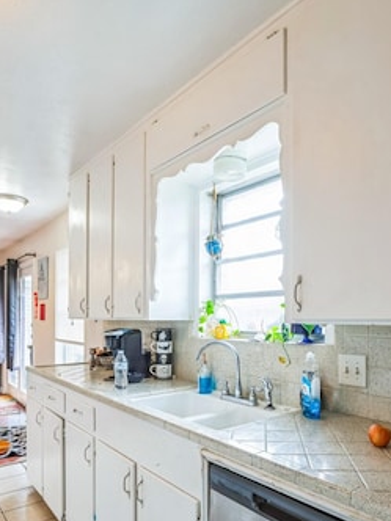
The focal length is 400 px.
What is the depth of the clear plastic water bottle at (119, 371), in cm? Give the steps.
Edge pixels: (120, 349), (120, 389)
Physical size ≈ 20.8 cm
Size in the image = 389 − 349 = 40 px
Distance = focal length × physical size ÷ size in the image = 400 × 20.8 ÷ 40 = 208.0 cm
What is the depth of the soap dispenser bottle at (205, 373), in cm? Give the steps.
Edge pixels: (205, 356), (205, 394)
Physical size ≈ 19.7 cm
Size in the image = 394 − 356 = 38 px
Distance = focal length × physical size ÷ size in the image = 400 × 19.7 ÷ 38 = 207.4 cm
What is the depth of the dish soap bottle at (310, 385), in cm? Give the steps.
Edge pixels: (311, 351), (311, 419)
Physical size ≈ 25.3 cm
Size in the image = 419 − 351 = 68 px
Distance = focal length × physical size ÷ size in the image = 400 × 25.3 ÷ 68 = 148.8 cm
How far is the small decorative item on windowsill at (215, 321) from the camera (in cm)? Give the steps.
Edge pixels: (196, 321), (237, 321)
Physical size ≈ 23.0 cm
Size in the image = 237 − 196 = 41 px
Distance = focal length × physical size ÷ size in the image = 400 × 23.0 ÷ 41 = 224.4 cm
